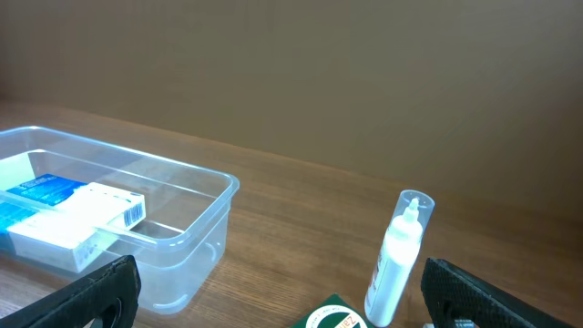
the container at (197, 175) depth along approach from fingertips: 9 inches.
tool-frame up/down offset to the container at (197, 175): 3 inches down.
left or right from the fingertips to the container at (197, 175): Left.
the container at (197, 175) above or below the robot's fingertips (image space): Above.
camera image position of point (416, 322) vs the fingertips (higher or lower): Lower.
